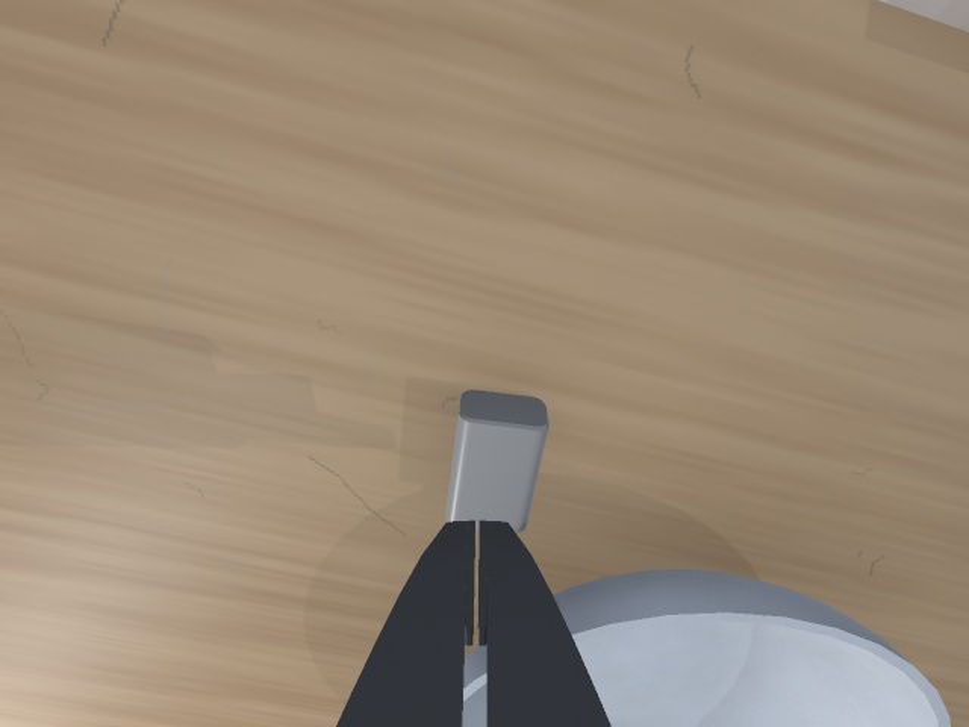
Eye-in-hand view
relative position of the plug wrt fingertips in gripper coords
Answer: right: 0.5 cm, up: 1.1 cm, forward: 1.3 cm
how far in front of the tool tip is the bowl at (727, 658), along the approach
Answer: around 2.1 cm
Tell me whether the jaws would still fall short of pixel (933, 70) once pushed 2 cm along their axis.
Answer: yes
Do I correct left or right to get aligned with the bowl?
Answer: right
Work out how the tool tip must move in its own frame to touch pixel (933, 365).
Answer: right: 12.1 cm, up: 3.0 cm, forward: 2.8 cm
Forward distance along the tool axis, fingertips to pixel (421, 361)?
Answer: around 3.0 cm
